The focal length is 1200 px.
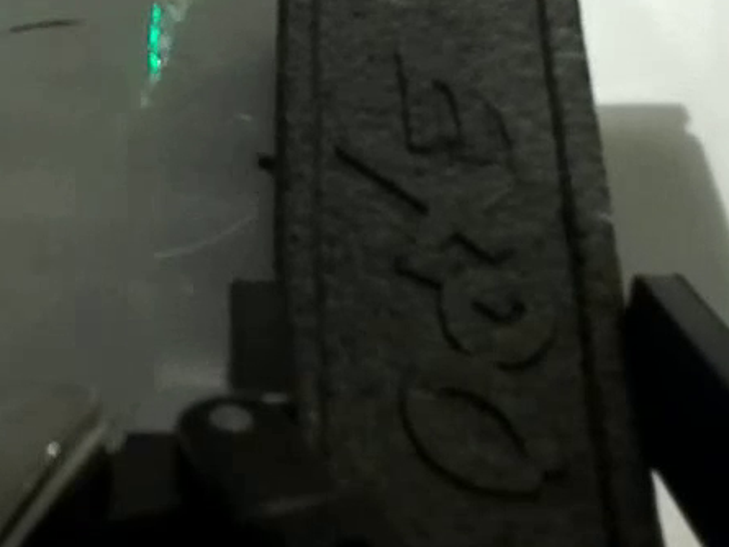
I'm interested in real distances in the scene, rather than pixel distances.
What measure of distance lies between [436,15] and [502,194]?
35 mm

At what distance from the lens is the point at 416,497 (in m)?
0.154

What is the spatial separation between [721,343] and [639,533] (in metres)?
0.025

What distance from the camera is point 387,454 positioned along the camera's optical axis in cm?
15.6

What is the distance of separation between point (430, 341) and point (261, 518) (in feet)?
0.221

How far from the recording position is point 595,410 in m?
0.159

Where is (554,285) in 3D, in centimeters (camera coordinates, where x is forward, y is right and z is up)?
(16.9, 2.6, -0.2)

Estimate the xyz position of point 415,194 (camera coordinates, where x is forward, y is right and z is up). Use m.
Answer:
(0.175, 0.007, 0.012)

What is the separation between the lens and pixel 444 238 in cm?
17.2

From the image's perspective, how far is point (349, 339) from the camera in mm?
164

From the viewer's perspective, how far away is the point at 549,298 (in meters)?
0.168

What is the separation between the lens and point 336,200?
0.576 ft

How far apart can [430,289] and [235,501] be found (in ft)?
0.225

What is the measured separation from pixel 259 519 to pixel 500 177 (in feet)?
0.294

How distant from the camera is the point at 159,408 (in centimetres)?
22.0

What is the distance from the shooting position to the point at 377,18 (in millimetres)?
193

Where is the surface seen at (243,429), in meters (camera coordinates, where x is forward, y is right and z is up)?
(0.121, -0.012, -0.016)
